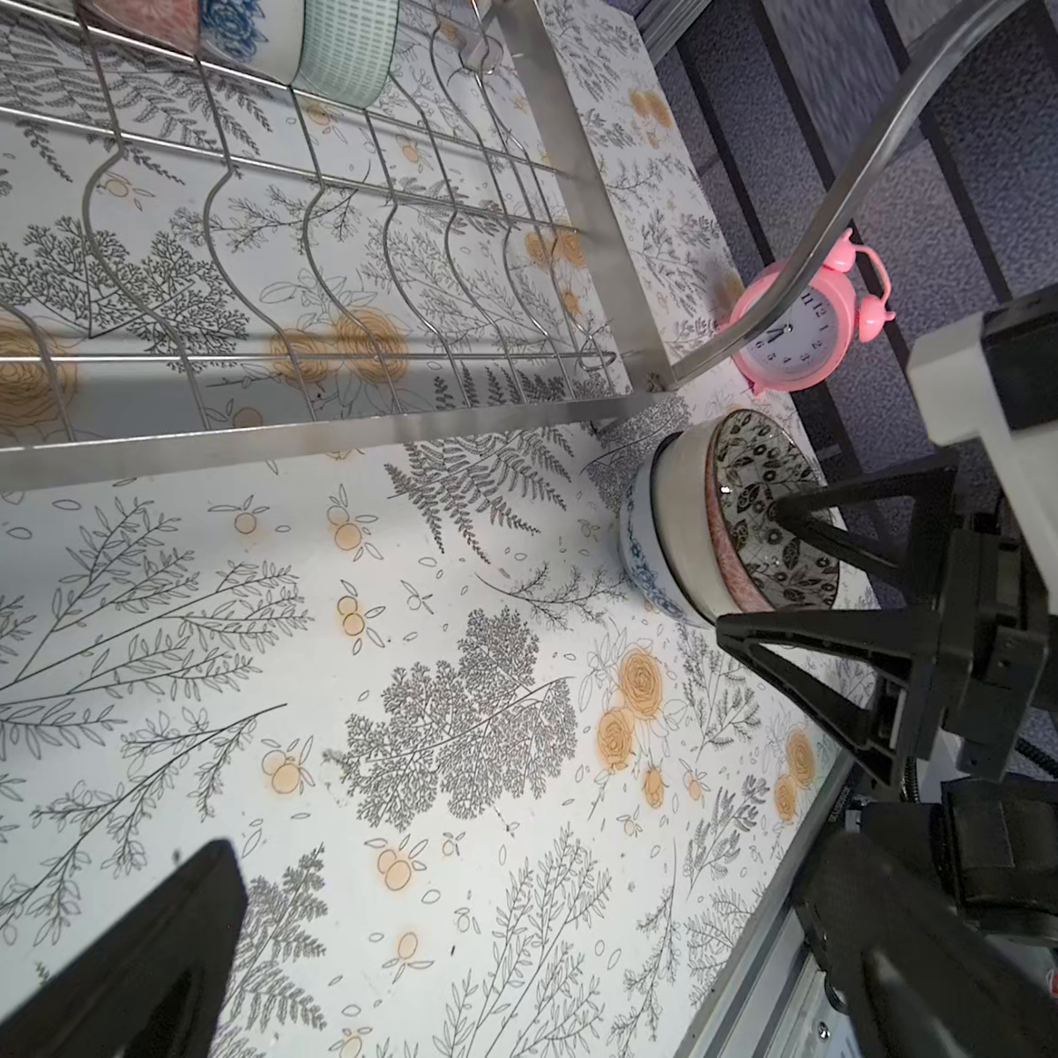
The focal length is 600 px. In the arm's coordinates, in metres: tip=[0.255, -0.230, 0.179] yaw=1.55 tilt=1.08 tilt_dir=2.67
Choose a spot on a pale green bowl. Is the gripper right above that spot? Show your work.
Pale green bowl: at (346, 45)
Going straight down, the gripper lands at: (238, 849)
Offset right in the image ≈ -0.038 m (measured parallel to the ground, though from here the point appears right of the landing spot)
Offset up in the image ≈ 0.269 m
Image right, in the arm's axes = (cos(yaw), sin(yaw)) = (cos(1.55), sin(1.55)) = (0.021, 1.000)
Image up, in the arm's axes = (-sin(yaw), cos(yaw)) = (-1.000, 0.021)
Move = offset right × image right + offset up × image up = -0.038 × (0.021, 1.000) + 0.269 × (-1.000, 0.021) = (-0.270, -0.032) m
Goal = tip + move = (0.255, -0.230) + (-0.270, -0.032) = (-0.015, -0.262) m
Distance to move = √((-0.270)² + (-0.032)²) = 0.272 m
Lined up (within 0.02 m)? 0.272 ≥ 0.02, so no
